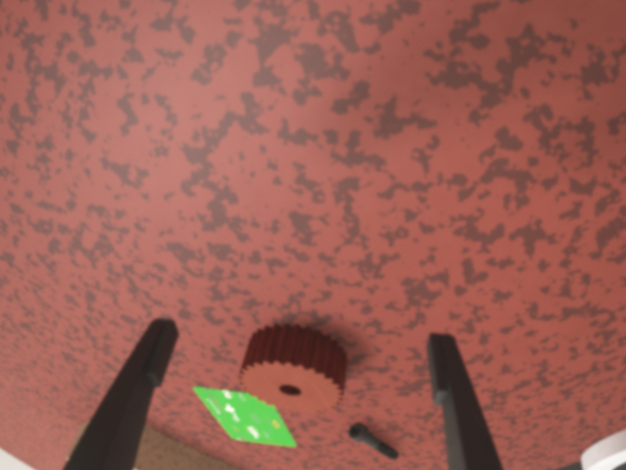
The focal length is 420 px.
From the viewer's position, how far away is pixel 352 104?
0.120 meters

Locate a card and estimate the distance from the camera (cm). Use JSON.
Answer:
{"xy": [246, 417], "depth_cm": 27.4}

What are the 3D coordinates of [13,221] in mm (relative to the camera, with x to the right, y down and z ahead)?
(-161, -5, 186)

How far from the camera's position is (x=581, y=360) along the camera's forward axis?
183 mm

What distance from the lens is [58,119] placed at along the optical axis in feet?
0.459

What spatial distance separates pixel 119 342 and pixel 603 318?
0.271 m

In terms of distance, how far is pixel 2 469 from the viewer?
129.8 cm

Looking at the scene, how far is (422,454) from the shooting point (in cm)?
28.2

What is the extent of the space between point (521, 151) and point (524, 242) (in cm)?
3.9

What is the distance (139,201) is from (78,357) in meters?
0.188

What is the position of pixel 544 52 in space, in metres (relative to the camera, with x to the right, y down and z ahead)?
(0.064, -0.051, 0.097)

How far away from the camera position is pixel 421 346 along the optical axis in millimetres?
190

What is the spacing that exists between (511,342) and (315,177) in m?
0.123

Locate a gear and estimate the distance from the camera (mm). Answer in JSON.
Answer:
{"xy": [295, 366], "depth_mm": 177}

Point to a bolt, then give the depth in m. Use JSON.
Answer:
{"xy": [362, 434], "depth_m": 0.244}

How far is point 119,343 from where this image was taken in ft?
0.791

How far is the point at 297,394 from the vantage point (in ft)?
0.643
